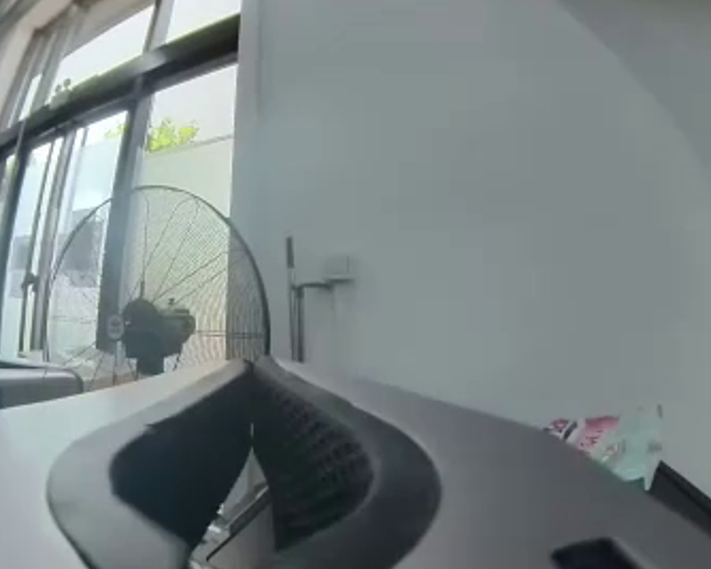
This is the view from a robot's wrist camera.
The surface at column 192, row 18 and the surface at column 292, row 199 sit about 1.92 metres from each other.
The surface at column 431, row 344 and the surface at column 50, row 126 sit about 3.29 metres from each other.
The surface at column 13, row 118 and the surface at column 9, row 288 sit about 2.20 metres from each other.
